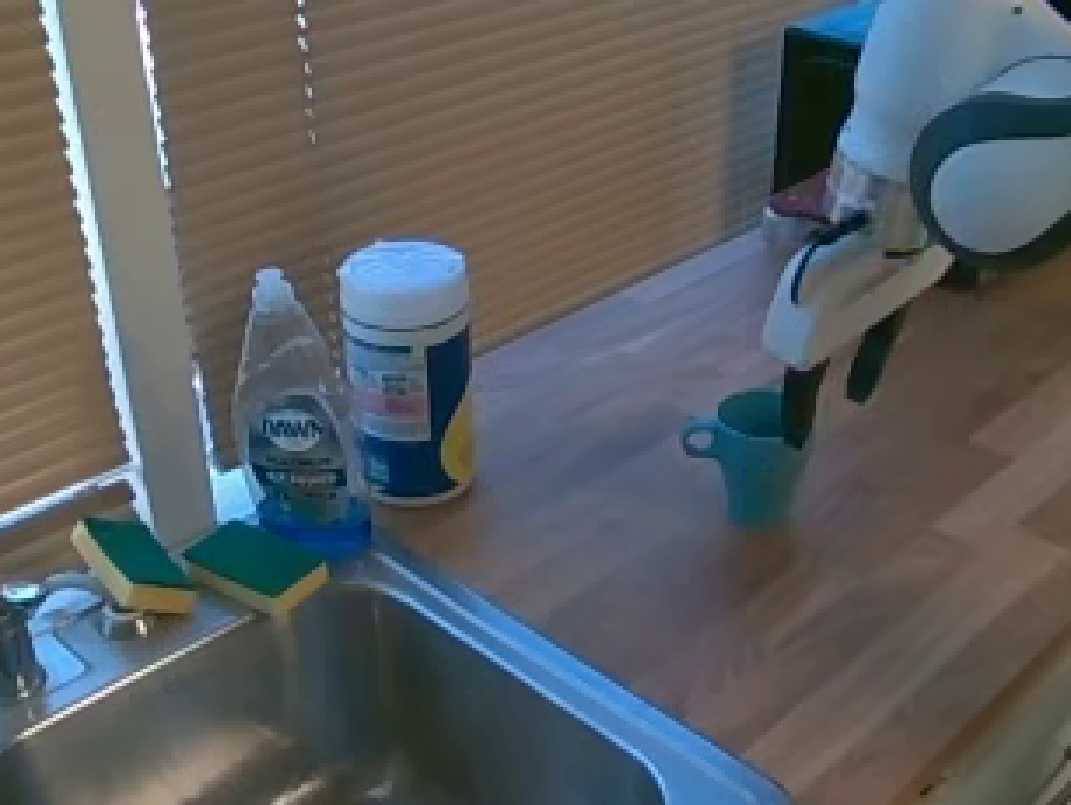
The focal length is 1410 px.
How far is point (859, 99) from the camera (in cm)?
87.6
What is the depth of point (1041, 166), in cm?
73.3
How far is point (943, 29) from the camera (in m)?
0.816
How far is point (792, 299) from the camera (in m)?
0.893
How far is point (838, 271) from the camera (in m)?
0.884
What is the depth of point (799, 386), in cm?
97.4
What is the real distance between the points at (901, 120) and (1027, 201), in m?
0.134
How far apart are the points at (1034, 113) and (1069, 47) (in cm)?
10.1
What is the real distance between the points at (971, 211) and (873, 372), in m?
0.300
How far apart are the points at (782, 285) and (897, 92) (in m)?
0.136
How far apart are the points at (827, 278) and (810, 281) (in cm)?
1.1
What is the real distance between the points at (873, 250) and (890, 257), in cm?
2.0
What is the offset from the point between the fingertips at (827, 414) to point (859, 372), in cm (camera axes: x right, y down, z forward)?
2.7, -3.1, 1.4
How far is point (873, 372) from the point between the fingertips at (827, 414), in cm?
4.7
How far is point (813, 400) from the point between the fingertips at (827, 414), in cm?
6.8
